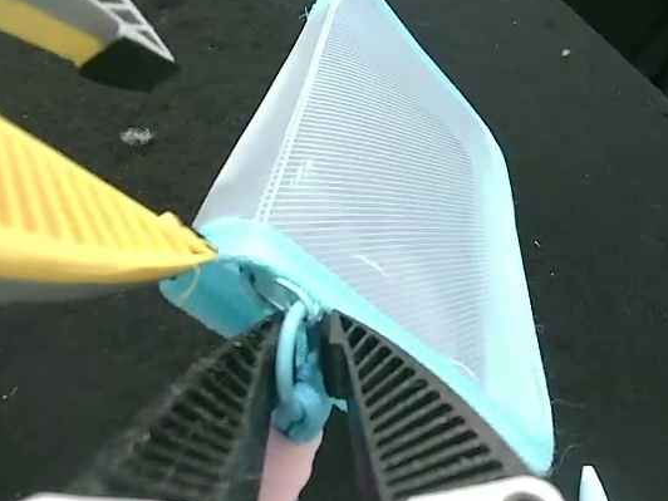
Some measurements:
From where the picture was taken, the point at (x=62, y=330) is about 8.5 in away.
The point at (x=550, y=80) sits 15.1 in from the camera.
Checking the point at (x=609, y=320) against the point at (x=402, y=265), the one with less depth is the point at (x=402, y=265).
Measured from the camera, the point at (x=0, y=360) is 8.0 in away.
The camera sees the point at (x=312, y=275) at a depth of 5.2 in.
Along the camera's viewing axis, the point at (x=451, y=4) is 16.0 in out.
